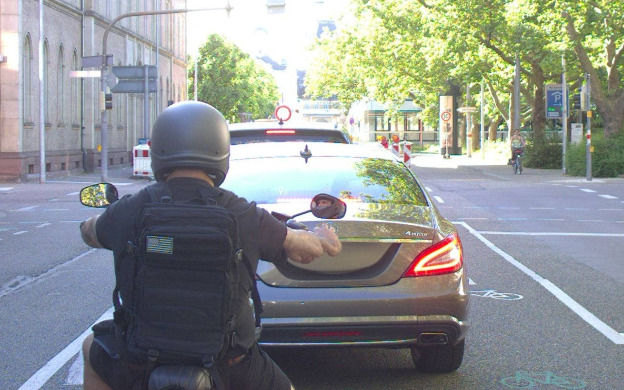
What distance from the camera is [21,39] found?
4832cm

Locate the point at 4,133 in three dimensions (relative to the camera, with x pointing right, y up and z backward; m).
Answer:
(-9.12, 1.82, -48.57)

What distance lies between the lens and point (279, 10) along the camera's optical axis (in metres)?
51.8

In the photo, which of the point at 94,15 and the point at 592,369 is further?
the point at 94,15

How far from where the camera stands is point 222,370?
4.86 meters

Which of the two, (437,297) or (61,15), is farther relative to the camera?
(61,15)

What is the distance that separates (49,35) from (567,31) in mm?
17501

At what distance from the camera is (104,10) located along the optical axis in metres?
60.7

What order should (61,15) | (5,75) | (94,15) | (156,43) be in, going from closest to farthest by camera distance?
(5,75)
(61,15)
(94,15)
(156,43)

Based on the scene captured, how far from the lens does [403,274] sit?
9.15m

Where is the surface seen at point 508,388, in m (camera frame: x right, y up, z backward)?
(1.18, -1.15, -9.77)

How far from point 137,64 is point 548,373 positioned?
2177 inches

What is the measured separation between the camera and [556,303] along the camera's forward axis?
47.6 feet

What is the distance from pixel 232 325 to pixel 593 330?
26.6 ft

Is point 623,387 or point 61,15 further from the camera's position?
point 61,15

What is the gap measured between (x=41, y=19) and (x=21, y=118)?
336cm

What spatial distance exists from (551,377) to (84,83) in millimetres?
48811

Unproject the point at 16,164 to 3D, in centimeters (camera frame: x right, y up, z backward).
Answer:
(-873, 89, -4841)

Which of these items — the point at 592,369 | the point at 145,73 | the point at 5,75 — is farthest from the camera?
the point at 145,73

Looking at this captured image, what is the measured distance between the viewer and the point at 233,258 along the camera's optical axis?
4865 mm

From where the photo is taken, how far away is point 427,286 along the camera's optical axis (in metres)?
9.12

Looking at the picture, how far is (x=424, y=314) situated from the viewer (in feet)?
29.7

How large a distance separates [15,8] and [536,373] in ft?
131
